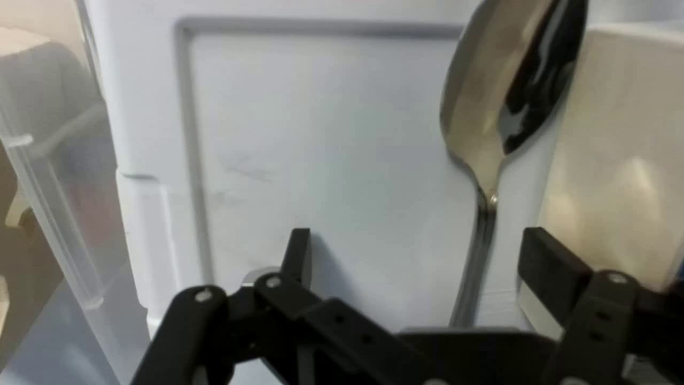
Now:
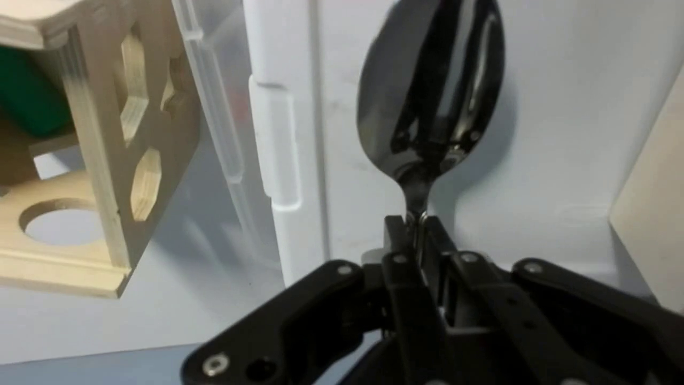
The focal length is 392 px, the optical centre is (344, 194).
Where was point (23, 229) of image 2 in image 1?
out of view
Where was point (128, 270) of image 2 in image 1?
out of view
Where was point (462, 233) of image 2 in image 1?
hidden
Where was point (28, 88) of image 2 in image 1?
out of view
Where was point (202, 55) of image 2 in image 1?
[32, 164]
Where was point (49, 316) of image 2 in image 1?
out of view
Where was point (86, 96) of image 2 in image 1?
out of view
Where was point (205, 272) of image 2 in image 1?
out of view
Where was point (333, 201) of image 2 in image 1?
hidden
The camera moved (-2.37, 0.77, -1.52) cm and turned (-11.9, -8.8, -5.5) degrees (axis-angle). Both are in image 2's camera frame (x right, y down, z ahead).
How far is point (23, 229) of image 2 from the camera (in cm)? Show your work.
Match in image 1: out of view, so can't triangulate
Depth ≈ 21.2 cm
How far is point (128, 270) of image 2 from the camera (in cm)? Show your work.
Match in image 1: out of view, so can't triangulate
Depth ≈ 20.6 cm
